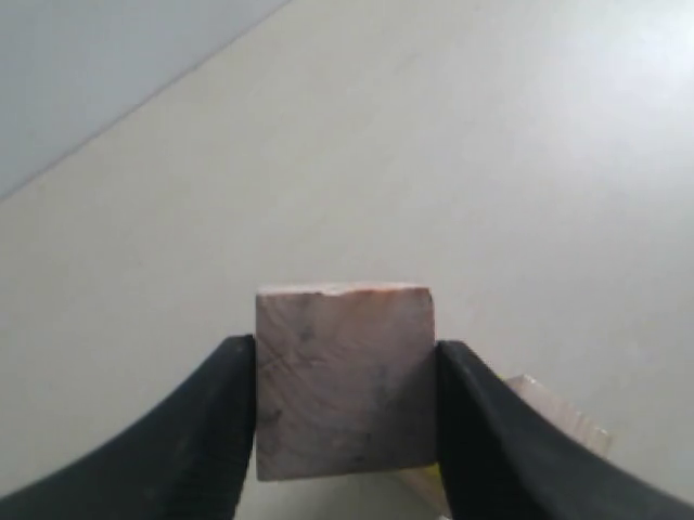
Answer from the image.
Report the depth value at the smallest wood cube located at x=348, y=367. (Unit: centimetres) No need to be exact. 10
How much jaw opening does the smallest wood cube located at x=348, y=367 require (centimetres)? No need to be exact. 4
